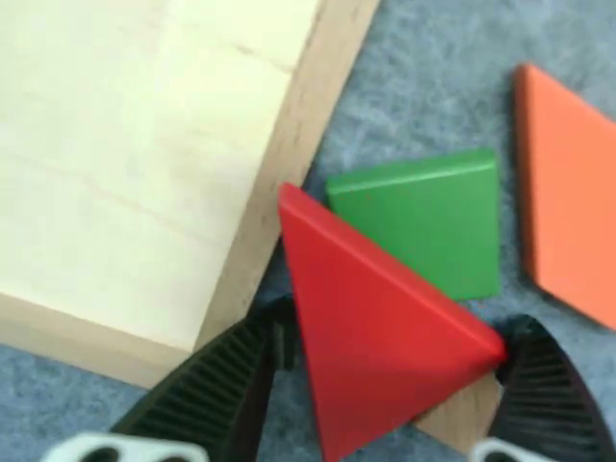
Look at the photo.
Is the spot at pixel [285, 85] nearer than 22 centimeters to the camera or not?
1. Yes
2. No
1. Yes
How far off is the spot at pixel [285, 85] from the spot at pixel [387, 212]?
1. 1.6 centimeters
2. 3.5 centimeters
2. 3.5 centimeters
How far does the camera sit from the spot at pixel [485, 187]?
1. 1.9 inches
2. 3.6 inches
2. 3.6 inches
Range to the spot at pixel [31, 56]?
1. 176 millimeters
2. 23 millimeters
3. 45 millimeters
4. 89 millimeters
4. 89 millimeters
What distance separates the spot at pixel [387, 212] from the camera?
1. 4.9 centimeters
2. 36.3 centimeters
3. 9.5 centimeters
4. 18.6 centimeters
3. 9.5 centimeters
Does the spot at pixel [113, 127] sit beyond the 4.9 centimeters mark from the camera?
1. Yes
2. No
1. Yes
